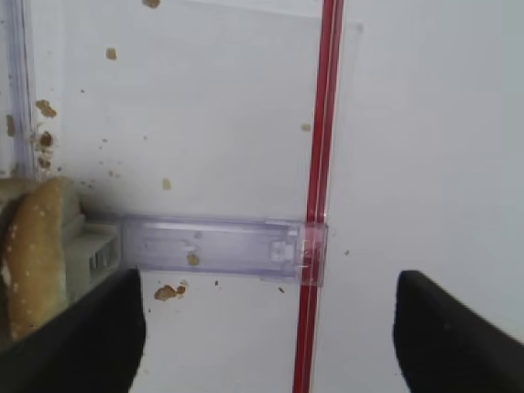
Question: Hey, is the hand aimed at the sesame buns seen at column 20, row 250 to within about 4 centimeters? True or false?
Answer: false

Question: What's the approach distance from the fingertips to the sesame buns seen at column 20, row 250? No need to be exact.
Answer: Approximately 6 centimeters.

